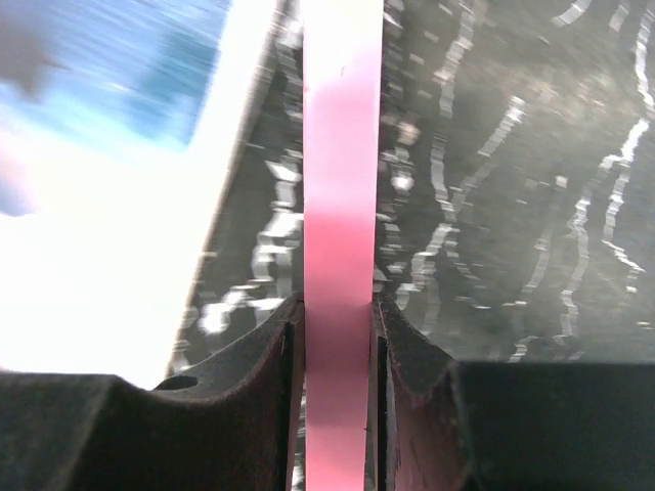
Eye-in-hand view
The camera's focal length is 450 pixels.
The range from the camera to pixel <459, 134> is 19.0 centimetres.
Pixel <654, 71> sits 16.3 centimetres from the camera.
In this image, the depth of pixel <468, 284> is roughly 20.8 centimetres.
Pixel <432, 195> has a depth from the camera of 20.1 centimetres.
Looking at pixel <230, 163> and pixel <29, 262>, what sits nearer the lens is pixel <230, 163>.
